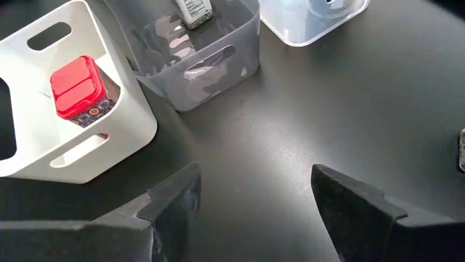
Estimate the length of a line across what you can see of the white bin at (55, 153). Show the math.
Physical size: about 20.6 cm
Opposite edges: (14, 33), (97, 175)
Size in pixels = sqrt((97 - 14)^2 + (175 - 33)^2) = 164 px
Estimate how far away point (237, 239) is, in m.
0.23
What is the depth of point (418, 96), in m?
0.24
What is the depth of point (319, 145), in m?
0.25
